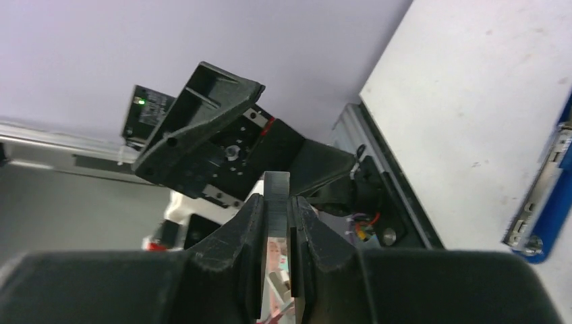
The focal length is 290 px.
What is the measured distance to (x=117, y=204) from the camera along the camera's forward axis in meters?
3.058

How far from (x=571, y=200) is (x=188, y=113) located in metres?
0.376

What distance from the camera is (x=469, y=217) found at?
39.4 cm

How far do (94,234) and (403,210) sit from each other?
320.5 cm

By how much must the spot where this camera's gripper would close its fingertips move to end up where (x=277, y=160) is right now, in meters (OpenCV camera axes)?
(-0.003, -0.019, 0.130)

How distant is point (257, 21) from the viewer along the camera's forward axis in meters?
0.606

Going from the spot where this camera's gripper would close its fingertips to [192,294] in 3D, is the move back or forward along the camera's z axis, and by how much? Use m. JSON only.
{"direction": "back", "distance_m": 0.111}

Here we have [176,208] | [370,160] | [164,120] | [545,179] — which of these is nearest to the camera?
[164,120]

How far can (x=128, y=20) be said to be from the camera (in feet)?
1.919

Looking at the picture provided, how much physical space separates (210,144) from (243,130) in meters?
0.038

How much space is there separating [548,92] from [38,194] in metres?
3.861

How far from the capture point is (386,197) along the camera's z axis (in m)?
0.550

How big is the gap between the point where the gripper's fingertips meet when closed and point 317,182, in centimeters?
9.6

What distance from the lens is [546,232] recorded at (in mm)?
301

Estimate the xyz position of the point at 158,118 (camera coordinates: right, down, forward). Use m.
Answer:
(-0.127, -0.043, 0.294)

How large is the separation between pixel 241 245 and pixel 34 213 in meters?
3.738

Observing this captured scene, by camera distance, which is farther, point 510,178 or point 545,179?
point 510,178

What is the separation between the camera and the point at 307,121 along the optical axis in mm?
797

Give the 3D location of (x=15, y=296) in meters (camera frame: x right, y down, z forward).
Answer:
(-0.027, 0.014, 0.030)

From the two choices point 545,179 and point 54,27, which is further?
point 54,27

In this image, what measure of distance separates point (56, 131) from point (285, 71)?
612mm

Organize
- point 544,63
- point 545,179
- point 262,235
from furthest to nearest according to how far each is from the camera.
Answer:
point 544,63 → point 545,179 → point 262,235

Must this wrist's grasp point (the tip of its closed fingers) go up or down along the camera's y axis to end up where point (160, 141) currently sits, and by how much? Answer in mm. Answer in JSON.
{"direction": "up", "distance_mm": 33}

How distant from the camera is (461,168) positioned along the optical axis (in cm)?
41.9

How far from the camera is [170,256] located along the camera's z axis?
3.3 centimetres

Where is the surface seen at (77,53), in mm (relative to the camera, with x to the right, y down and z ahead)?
(-444, -232, 622)

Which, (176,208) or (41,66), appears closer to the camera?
(176,208)
